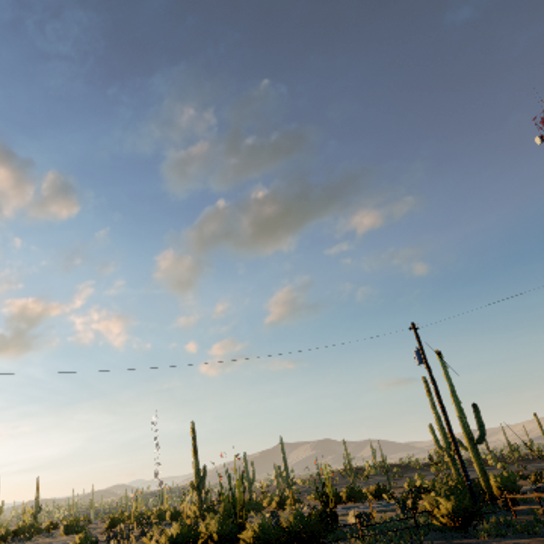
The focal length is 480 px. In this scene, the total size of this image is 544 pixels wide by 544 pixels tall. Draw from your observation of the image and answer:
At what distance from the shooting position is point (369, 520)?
94.1 ft

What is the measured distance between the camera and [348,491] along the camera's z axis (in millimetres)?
62193

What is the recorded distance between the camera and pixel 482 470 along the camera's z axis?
33013mm

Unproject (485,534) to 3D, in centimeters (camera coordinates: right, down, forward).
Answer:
(716, 899, 1936)

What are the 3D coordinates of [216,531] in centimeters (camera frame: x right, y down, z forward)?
(-291, 1188, 2420)

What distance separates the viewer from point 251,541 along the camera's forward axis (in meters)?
20.2

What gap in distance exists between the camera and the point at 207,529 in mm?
25514

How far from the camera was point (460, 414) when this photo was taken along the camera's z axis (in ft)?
112

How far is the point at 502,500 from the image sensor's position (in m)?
27.7

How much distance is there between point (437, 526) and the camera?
22.8m

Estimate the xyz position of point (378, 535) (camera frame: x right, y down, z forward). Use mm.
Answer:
(4020, 10626, 22180)

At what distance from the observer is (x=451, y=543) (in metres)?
19.3
